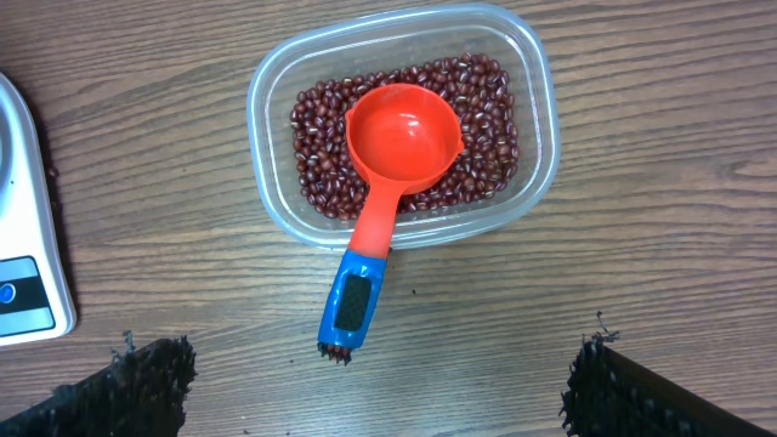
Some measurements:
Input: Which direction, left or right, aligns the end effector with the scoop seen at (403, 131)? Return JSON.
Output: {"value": "right"}
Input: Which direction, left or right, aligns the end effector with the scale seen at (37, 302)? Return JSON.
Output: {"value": "left"}
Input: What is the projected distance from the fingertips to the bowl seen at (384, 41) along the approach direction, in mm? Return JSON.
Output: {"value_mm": 160}
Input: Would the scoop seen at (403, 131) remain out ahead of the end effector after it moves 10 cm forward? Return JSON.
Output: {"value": true}
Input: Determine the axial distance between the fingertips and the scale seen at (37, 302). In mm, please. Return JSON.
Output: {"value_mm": 155}
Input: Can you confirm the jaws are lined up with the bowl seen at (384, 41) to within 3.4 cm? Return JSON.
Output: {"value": false}
